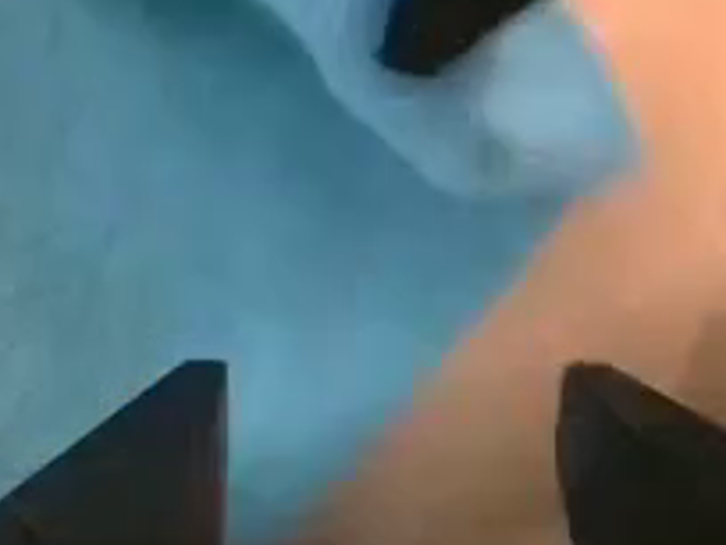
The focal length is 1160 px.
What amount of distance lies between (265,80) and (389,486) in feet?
0.282

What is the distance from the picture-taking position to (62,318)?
213 millimetres

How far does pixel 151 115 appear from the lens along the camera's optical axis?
0.735 ft

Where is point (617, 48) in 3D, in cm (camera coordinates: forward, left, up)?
(27.8, -6.1, 5.4)

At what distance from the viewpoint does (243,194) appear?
230 millimetres

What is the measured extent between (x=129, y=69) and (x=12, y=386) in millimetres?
65

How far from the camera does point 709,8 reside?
29.1cm

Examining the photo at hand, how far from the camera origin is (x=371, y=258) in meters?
0.239

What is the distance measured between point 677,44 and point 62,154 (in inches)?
6.09

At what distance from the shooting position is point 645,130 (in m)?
0.277

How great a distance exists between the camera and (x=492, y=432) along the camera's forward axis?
0.813 feet

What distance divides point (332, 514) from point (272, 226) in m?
0.058

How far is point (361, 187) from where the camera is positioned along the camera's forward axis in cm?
23.9

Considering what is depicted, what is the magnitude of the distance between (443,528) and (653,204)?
92mm

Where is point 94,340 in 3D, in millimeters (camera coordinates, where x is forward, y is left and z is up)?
(215, 51, -13)

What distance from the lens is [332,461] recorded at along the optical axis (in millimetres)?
232

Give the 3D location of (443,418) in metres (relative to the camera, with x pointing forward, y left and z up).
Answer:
(0.244, -0.016, -0.030)

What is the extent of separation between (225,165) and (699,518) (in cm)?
16.2
